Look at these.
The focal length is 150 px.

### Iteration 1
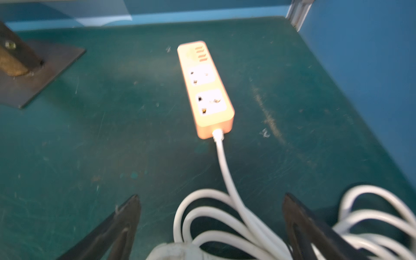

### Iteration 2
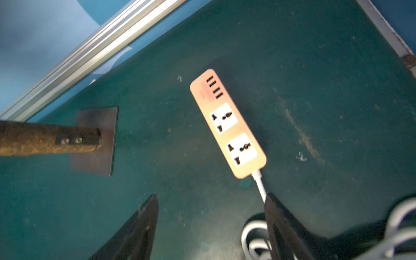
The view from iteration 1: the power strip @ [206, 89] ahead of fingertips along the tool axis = 141 millimetres
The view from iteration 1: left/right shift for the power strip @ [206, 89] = left by 8 millimetres
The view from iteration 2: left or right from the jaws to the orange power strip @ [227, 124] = right
